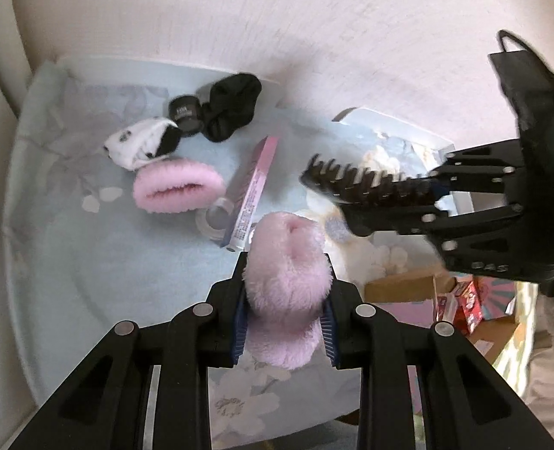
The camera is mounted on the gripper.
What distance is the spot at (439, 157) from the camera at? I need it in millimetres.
About 482 millimeters from the camera.
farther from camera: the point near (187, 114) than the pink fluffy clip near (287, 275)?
yes
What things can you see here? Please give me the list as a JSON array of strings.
["pink fluffy object between the black fingers", "pink fluffy object on the table", "black and white object", "black soft-looking object", "long pink and lavender object", "black toothed object", "open box with items inside", "floral table covering", "black gripper"]
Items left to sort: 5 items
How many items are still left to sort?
There are 5 items left to sort.
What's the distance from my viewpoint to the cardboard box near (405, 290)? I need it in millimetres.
256 millimeters or so.
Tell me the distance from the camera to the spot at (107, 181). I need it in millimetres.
It's roughly 221 millimeters from the lens.
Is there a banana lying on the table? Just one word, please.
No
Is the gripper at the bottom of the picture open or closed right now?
Closed around something
